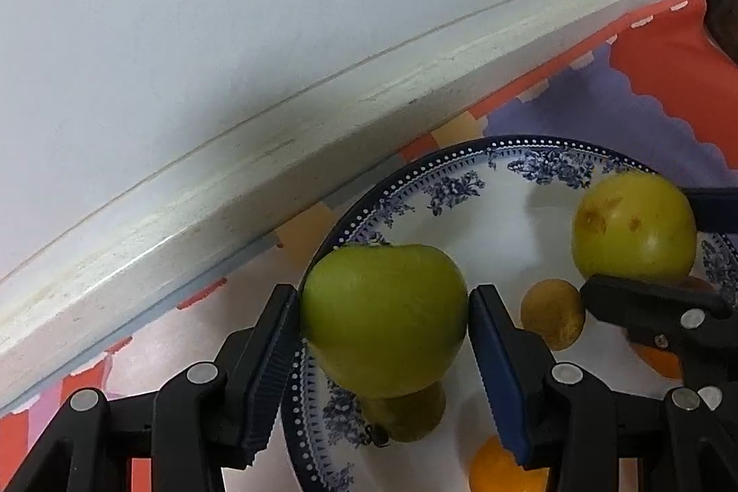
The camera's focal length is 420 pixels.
Would a person facing the camera need to reach to their right to get the small brownish-yellow fruit near (x=553, y=313)?
no
Gust hitting the small brownish-yellow fruit near (x=553, y=313) on its outward-facing side: would it move left or right in the photo?
left
